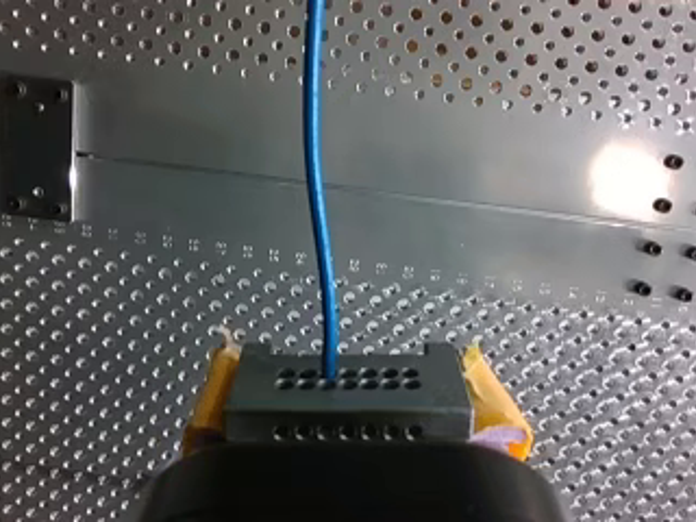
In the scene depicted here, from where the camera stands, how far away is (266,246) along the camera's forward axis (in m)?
0.48

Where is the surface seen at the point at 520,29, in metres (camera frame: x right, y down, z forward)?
(0.114, -0.152, 0.440)

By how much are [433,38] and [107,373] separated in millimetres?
346

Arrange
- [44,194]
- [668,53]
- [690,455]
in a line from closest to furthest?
[668,53] → [44,194] → [690,455]

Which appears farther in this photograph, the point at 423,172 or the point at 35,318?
the point at 35,318

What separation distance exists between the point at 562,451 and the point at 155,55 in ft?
1.37

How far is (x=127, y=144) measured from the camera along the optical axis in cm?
46.7

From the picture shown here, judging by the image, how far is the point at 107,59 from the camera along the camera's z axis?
45.5 cm

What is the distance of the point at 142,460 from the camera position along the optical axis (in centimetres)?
52.4

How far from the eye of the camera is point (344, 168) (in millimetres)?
465

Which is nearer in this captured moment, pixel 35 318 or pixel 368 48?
pixel 368 48

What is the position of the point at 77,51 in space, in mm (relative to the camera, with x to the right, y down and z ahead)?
(-186, -144, 454)

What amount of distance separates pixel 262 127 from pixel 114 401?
0.804ft

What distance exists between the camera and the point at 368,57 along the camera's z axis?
450 millimetres

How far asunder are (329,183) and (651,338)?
262 mm

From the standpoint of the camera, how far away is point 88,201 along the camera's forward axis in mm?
477

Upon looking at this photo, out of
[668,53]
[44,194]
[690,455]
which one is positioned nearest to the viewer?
[668,53]

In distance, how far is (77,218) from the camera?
48.1 cm

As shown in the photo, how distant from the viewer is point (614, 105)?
17.81 inches

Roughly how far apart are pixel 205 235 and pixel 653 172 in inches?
12.52

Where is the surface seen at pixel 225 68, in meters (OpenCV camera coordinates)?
(-0.084, -0.132, 0.453)

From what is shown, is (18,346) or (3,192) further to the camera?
(18,346)

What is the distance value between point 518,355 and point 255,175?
0.24 m
